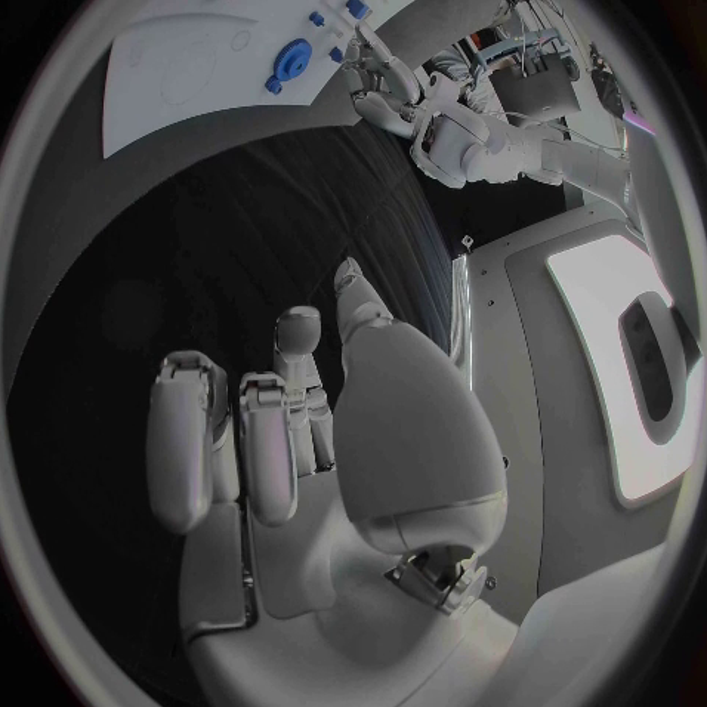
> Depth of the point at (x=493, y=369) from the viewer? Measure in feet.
The camera is 4.7 feet from the point at (x=493, y=369).
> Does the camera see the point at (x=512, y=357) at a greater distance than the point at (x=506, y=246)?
No.
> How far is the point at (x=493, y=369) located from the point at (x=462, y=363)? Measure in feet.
Just about 0.9 feet.
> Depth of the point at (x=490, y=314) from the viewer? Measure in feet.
5.8 feet or so.
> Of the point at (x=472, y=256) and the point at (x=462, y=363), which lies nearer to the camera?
The point at (x=462, y=363), I think.
